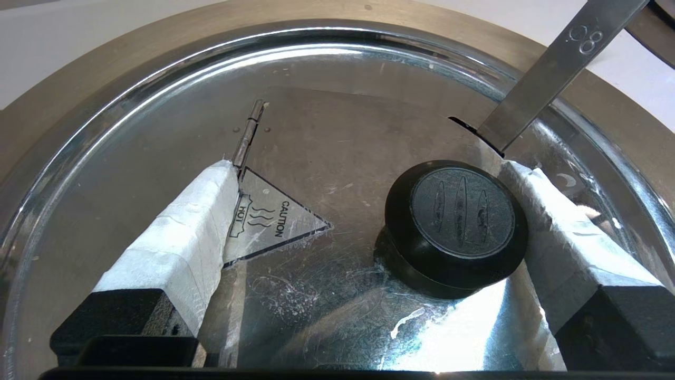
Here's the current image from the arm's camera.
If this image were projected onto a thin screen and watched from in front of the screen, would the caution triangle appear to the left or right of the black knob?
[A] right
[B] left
[B]
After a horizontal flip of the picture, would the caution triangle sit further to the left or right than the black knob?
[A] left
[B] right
[B]
